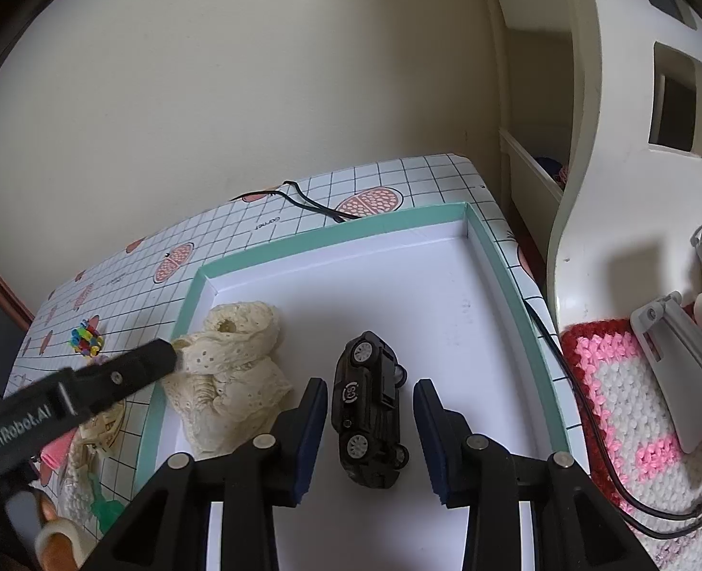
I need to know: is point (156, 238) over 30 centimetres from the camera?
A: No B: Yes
B
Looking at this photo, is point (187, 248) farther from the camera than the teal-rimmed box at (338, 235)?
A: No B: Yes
B
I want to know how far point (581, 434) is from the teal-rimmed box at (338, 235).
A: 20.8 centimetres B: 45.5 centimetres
A
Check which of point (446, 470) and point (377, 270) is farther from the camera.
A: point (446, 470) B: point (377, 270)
B
